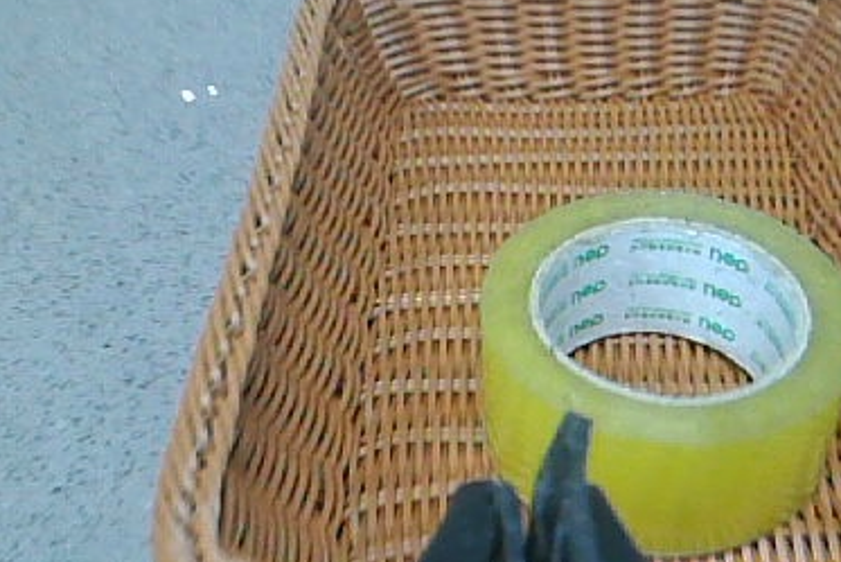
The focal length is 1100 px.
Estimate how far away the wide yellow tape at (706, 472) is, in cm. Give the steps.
True size ≈ 10.2 cm
Edge pixels: (480, 312), (838, 423)
Size in pixels = √((838 − 480)² + (423 − 312)²) = 375 px
Depth = focal length × true size / size in pixels = 1100 × 10.2 / 375 = 29.9 cm
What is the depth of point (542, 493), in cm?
11.2
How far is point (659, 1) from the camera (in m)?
0.487
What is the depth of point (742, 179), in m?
0.453
